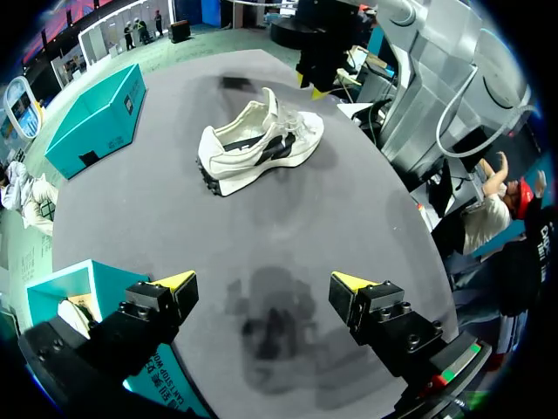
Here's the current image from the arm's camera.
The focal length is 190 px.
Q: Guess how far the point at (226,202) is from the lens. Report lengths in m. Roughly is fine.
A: 0.33
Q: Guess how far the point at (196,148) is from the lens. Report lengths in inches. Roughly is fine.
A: 15
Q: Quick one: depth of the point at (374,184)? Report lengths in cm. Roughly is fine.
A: 38
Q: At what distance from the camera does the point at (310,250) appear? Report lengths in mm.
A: 303
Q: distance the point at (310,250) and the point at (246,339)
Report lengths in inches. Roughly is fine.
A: 7
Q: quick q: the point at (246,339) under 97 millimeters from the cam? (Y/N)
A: N
